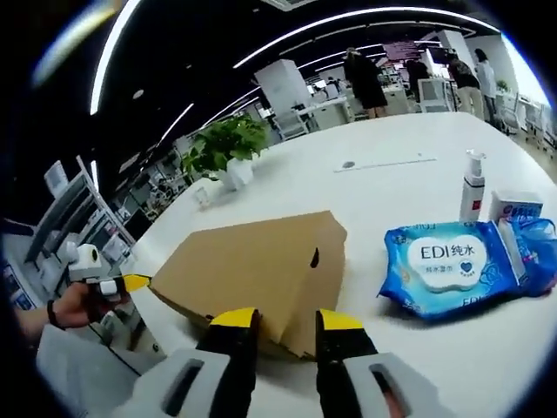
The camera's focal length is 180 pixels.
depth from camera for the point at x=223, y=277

Approximately 162 mm.

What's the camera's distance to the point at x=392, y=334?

Approximately 148 mm.

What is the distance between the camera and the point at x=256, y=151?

Approximately 714 mm.

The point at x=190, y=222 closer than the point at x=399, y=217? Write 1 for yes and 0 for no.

0

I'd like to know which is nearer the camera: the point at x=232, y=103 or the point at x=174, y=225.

The point at x=174, y=225.

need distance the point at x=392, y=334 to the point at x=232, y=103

Approximately 6774 mm.

